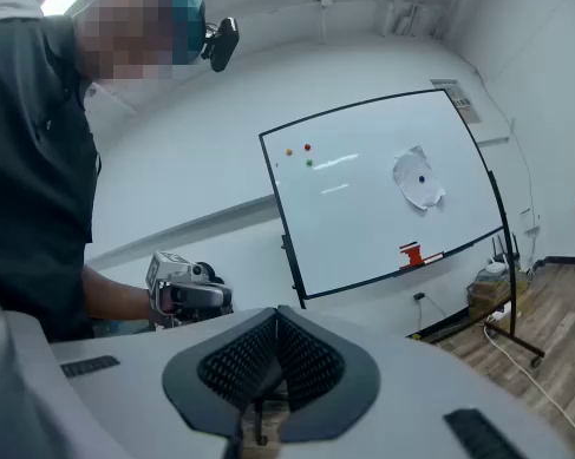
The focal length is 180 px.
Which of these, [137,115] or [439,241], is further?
[137,115]

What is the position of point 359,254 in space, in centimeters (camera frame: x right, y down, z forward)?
(33.1, 11.5, 79.1)

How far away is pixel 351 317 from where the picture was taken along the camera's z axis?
132.5cm

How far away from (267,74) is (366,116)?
3.441ft

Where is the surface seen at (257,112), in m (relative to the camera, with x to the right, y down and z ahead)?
(-0.226, -0.919, 1.237)

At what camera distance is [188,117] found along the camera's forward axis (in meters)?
1.307

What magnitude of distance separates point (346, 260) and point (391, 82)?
1576mm

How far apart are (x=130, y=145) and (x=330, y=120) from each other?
6.432ft

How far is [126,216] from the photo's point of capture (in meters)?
1.330

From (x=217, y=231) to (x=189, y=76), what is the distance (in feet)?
5.309

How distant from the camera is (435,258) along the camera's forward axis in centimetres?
71.7

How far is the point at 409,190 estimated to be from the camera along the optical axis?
29.86 inches

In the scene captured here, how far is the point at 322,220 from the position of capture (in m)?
0.823

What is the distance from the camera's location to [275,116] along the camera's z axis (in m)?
1.222

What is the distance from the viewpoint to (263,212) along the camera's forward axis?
1.259 metres

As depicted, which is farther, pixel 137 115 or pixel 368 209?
pixel 137 115

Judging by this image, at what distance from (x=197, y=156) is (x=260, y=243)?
0.868m

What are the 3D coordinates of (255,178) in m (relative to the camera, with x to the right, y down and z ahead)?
(-0.225, -0.360, 1.221)

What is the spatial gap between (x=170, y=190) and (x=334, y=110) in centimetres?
134.3

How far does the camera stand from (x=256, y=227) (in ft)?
4.158

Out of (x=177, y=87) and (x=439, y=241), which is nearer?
(x=439, y=241)
